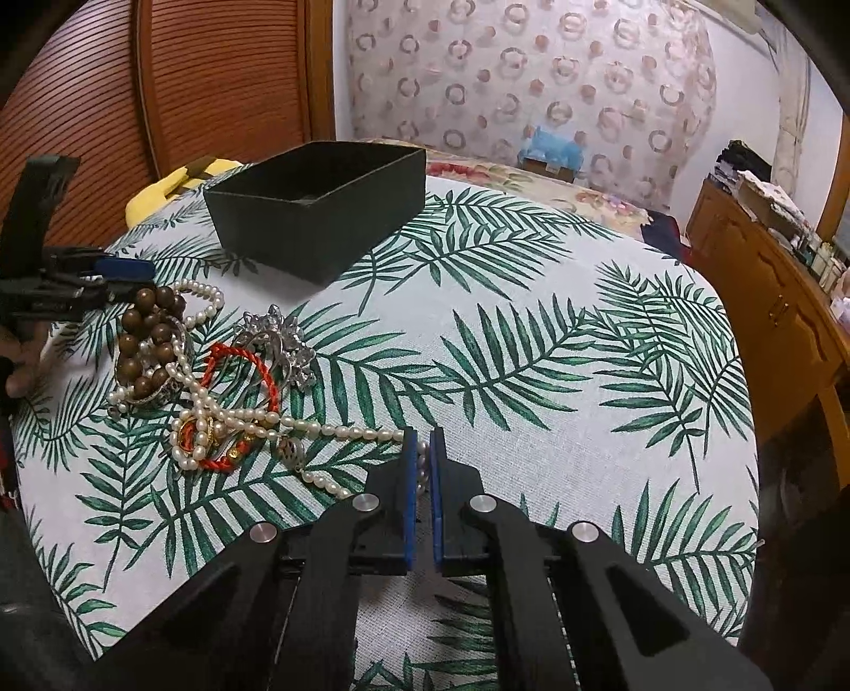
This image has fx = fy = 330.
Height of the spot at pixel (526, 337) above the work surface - 0.0 centimetres
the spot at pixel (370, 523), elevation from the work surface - 4.2 centimetres
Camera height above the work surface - 12.4 centimetres
